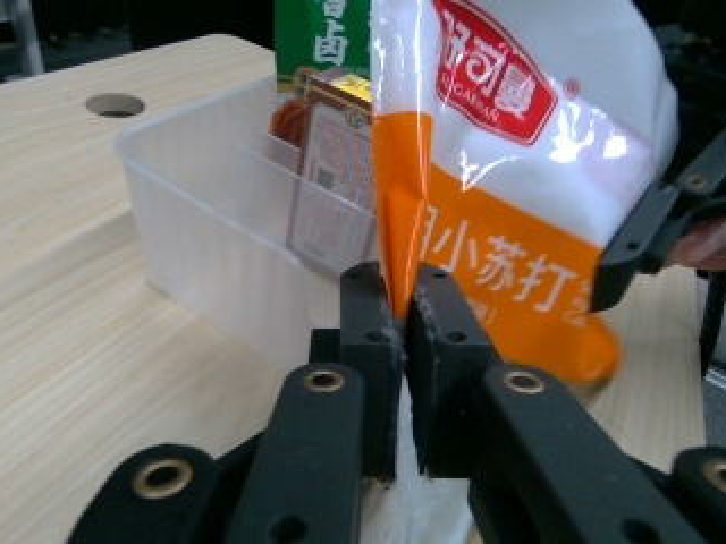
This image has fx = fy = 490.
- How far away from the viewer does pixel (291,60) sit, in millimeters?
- 309 millimeters.
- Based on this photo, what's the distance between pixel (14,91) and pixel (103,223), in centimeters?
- 20.3 centimeters.
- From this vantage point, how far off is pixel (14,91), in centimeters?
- 41.3 centimeters.
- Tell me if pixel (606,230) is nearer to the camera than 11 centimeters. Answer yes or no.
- No.
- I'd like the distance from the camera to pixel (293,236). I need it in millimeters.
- 320 millimeters.
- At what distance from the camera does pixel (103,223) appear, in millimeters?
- 317 millimeters.
